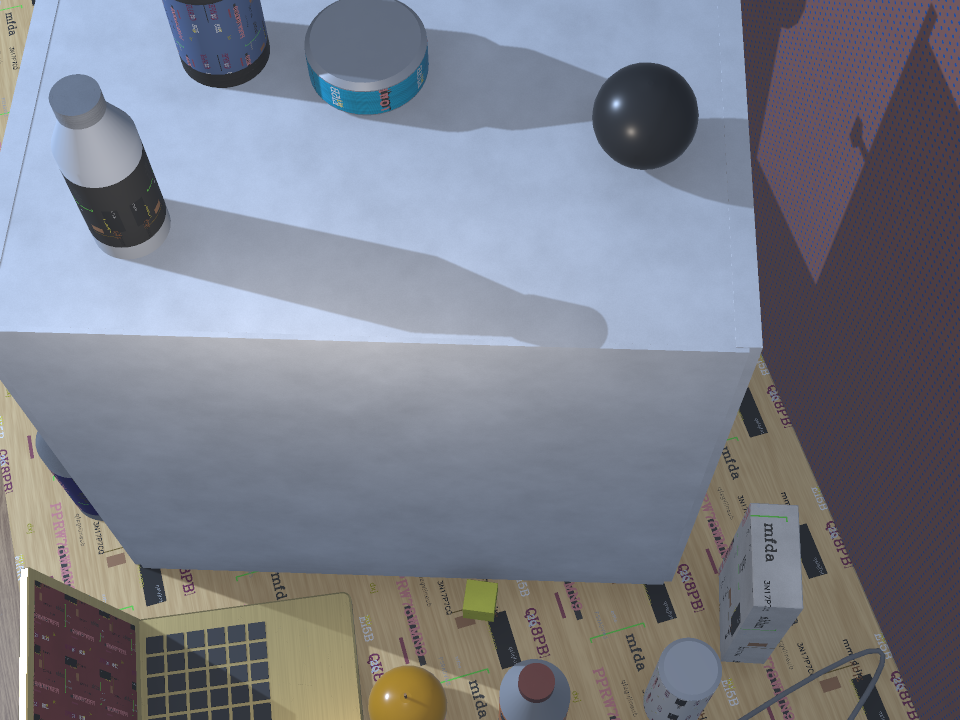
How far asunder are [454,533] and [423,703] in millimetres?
151

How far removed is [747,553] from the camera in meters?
1.16

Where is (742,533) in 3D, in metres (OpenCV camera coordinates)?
(0.227, 0.150, 1.187)

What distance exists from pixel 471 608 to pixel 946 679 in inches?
22.50

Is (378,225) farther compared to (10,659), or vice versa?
(10,659)

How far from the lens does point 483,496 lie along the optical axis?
43.99 inches

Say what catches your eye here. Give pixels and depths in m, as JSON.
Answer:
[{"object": "box", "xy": [760, 583], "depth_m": 1.123}, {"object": "ball", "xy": [645, 116], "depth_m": 0.879}]

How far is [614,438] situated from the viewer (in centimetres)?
100.2

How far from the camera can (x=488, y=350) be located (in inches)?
34.77

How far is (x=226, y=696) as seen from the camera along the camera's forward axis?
1252 mm

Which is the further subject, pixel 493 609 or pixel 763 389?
pixel 763 389

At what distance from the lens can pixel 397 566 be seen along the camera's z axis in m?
1.29

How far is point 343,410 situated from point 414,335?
0.398ft

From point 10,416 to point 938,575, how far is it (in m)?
0.97

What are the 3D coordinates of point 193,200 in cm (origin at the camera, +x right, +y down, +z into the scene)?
(-19.4, -10.8, 92.7)

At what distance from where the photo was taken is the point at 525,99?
96.4 centimetres

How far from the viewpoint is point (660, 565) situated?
1.26 meters

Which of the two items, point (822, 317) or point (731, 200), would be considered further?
point (822, 317)
